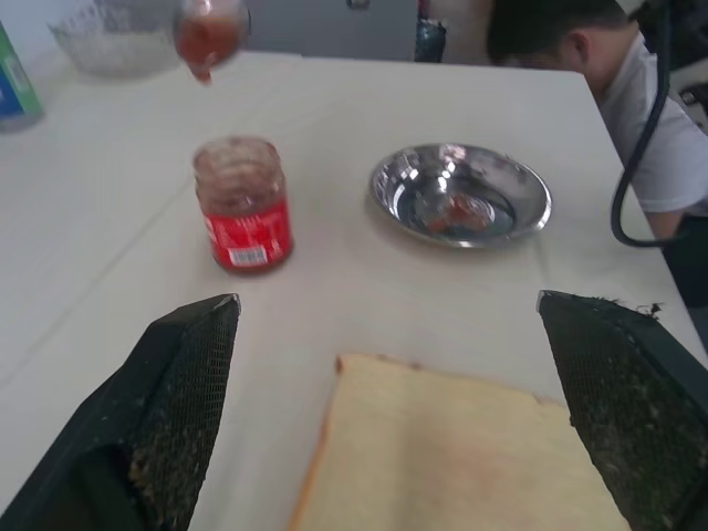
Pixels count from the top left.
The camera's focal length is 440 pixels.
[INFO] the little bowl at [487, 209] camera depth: 35 centimetres
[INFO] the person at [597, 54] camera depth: 75 centimetres
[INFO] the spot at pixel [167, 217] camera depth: 36 centimetres
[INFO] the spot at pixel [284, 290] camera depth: 30 centimetres
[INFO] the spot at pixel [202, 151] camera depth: 28 centimetres
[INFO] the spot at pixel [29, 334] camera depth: 28 centimetres
